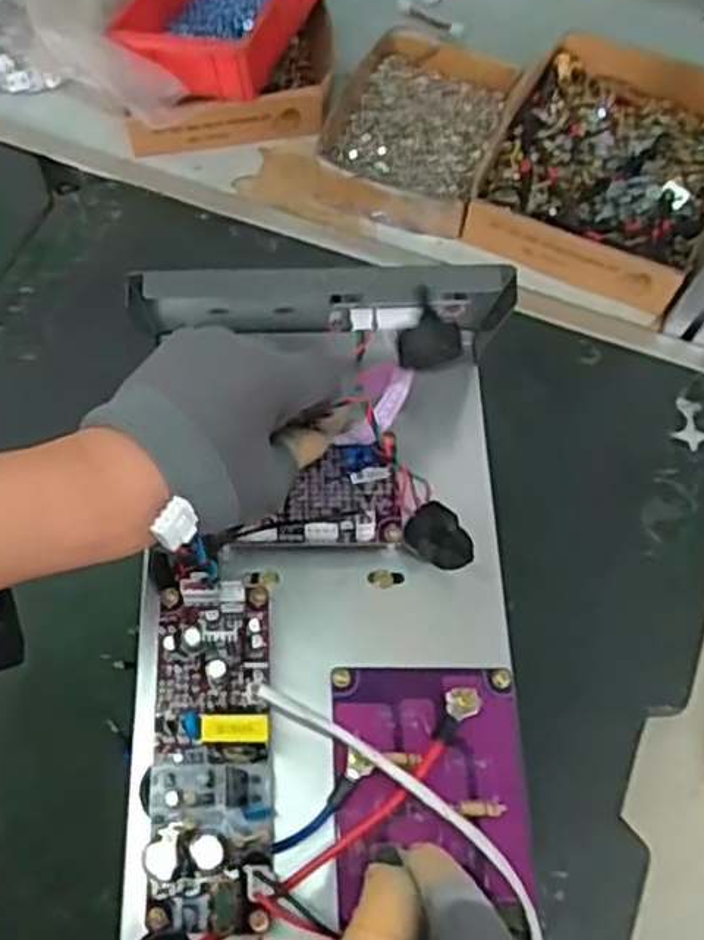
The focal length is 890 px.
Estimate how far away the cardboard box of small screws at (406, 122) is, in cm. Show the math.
Edges: (443, 40), (373, 223)
Actual size ~ 17.6 cm
Size in pixels = sqrt((443 - 373)**2 + (223 - 40)**2) = 196 px
Depth = focal length * actual size / size in pixels = 890 * 17.6 / 196 = 79.9 cm
